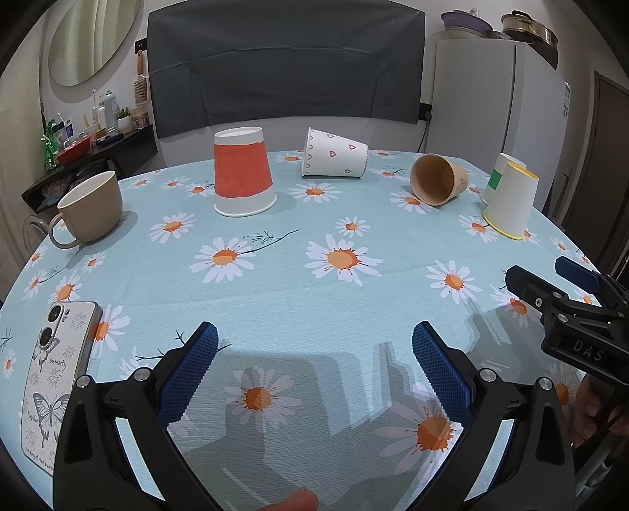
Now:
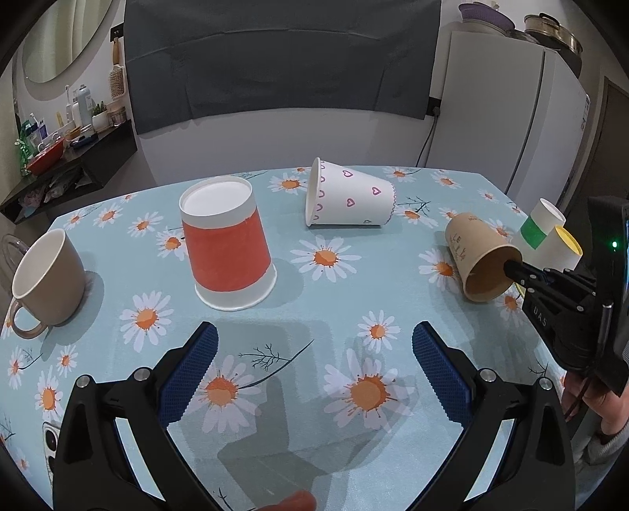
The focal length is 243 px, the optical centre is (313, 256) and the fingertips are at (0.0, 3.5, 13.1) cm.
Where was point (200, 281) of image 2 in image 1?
[219, 191]
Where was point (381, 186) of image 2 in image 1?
[356, 144]
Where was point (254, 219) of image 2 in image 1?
[262, 145]
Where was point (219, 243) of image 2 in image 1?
[237, 157]
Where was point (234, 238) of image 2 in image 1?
[247, 154]
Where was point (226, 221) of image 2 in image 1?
[243, 141]
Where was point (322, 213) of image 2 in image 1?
[312, 162]
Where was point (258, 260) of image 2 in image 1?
[263, 176]
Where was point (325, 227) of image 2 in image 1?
[315, 177]
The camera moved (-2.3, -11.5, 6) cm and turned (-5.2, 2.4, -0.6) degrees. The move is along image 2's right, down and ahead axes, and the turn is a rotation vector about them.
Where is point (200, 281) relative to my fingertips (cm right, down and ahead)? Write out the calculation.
In image 1: (219, 191)
Lens distortion: too large to triangulate
Depth ≈ 17.8 cm
Right of the camera ≈ -9.0 cm
Down from the camera ≈ 2.0 cm
Offset = (right, down, depth) − fingertips = (-9.0, 2.0, 17.8) − (0.0, 3.5, 13.1) = (-9.0, -1.5, 4.7) cm
Is that point where the fingertips would close? no
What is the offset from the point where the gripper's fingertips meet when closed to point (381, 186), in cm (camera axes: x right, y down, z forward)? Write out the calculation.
In image 1: (356, 144)
Lens distortion: too large to triangulate
Depth ≈ 24.8 cm
Right of the camera ≈ 7.3 cm
Down from the camera ≈ -7.5 cm
Offset = (right, down, depth) − fingertips = (7.3, -7.5, 24.8) − (0.0, 3.5, 13.1) = (7.3, -11.0, 11.7) cm
Is that point where the fingertips would close? no
